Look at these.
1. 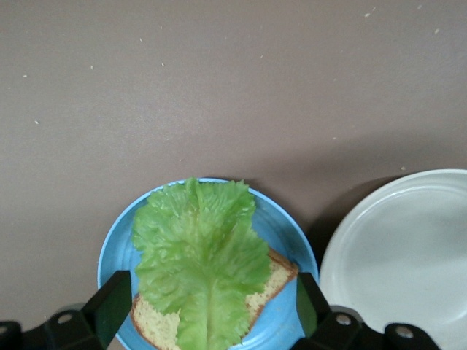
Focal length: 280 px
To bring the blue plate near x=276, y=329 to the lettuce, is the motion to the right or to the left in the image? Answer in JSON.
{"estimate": "left"}
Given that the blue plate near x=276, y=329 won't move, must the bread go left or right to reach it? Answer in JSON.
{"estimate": "right"}
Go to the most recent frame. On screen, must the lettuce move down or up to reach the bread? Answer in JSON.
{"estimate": "down"}
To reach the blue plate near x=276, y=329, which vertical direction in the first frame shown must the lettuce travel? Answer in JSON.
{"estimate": "down"}
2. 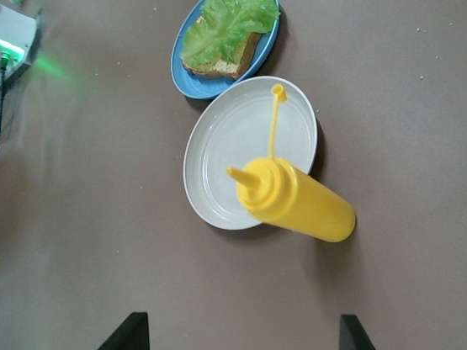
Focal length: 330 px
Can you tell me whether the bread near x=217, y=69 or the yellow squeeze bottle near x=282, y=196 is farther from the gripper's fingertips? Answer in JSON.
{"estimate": "bread"}
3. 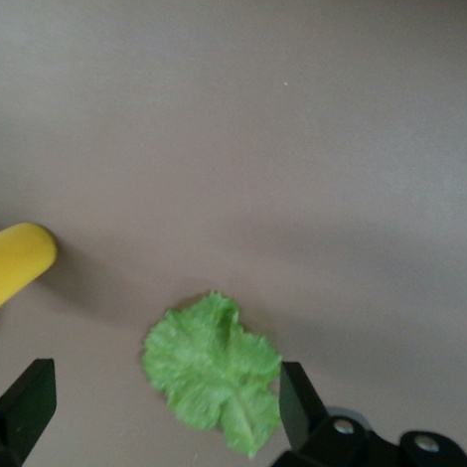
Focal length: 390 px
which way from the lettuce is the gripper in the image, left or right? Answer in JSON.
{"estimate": "left"}
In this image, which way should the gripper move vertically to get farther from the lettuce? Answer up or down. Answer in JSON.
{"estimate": "up"}
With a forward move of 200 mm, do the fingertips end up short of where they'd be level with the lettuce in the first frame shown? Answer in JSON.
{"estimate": false}
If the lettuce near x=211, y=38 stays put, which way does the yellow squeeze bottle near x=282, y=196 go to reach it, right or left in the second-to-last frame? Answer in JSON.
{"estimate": "left"}
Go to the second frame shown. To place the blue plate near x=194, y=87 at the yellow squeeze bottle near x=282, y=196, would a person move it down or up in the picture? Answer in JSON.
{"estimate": "down"}
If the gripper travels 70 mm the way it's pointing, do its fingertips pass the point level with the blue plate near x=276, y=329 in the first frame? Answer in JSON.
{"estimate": false}
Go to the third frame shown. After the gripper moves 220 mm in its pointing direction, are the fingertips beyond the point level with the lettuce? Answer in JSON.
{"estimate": true}
